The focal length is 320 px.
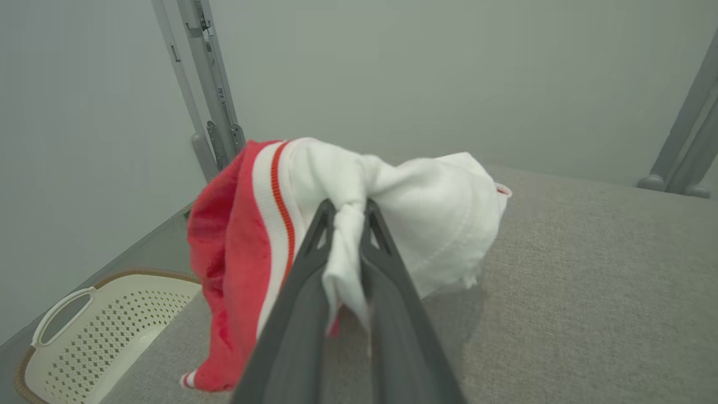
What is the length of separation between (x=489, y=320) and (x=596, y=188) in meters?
0.22

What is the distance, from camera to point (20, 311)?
52.5 centimetres

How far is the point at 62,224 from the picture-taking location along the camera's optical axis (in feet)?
1.85

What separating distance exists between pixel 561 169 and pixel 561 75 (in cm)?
18.6

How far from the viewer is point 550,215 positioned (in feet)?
1.01

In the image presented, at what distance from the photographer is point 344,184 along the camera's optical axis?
0.10m

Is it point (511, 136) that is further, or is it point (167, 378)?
point (511, 136)

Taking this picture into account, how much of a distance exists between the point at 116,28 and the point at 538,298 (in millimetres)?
808

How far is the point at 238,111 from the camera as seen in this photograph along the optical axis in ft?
2.88

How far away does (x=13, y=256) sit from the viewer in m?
0.50

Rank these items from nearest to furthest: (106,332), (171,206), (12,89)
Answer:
1. (12,89)
2. (106,332)
3. (171,206)

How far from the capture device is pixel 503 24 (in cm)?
55.4

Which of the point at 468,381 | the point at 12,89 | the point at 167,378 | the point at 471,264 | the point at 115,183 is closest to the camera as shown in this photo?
the point at 471,264

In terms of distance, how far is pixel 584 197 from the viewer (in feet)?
1.09

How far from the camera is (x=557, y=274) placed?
0.25m

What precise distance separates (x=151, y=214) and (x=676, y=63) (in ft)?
3.49

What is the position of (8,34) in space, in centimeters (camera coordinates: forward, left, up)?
(42.8, 55.0, 26.3)

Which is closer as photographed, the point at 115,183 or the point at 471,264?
the point at 471,264

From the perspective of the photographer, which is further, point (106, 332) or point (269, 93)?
point (269, 93)

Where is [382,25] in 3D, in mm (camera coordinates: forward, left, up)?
(623, -47, 352)

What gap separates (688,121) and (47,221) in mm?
1143

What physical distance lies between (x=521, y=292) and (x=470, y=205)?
0.16 meters

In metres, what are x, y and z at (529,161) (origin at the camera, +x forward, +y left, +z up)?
(0.671, -0.349, 0.084)
